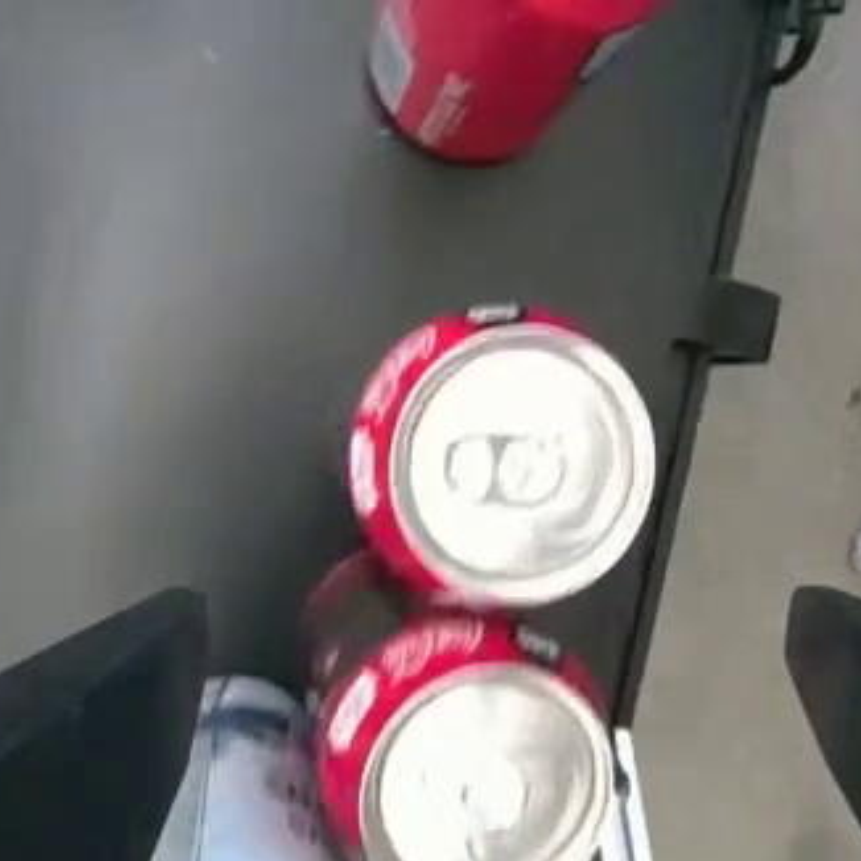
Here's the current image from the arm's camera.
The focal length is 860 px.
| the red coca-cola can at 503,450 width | 6.3 centimeters |
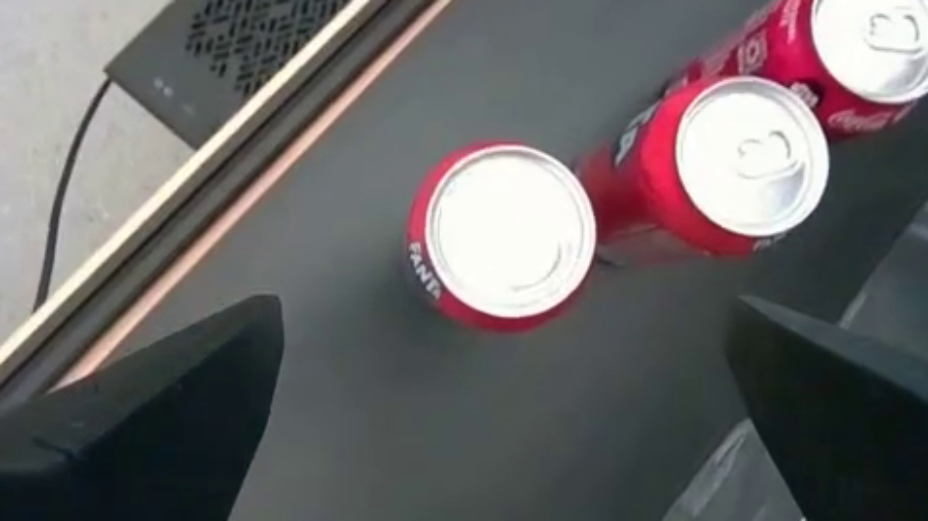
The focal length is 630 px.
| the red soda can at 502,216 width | 5.9 centimeters |
